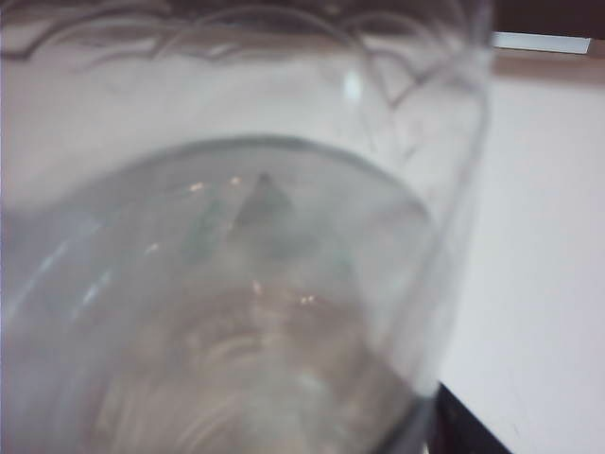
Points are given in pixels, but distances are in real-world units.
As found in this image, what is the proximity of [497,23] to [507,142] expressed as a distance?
0.24 meters

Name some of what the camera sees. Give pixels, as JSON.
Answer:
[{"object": "clear bottle wall", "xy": [226, 283]}]

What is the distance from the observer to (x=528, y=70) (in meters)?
0.47

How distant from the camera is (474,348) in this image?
0.635 ft

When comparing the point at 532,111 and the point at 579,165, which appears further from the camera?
the point at 532,111

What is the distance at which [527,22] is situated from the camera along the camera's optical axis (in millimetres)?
488

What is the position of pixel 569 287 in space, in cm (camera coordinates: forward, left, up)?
(22.0, -13.3, -3.1)

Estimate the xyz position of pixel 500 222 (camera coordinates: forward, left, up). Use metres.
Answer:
(0.264, -0.118, 0.002)

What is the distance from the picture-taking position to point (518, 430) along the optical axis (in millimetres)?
164

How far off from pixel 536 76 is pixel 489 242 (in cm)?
29.8

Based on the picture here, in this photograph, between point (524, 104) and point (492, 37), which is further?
point (492, 37)

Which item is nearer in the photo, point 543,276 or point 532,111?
point 543,276

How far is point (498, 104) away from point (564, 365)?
288 millimetres

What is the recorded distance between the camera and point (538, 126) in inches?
14.35

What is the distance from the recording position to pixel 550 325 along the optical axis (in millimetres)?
201

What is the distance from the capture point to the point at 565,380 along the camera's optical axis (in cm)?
17.9

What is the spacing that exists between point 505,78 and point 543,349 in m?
0.36

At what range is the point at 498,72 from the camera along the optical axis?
47.2cm
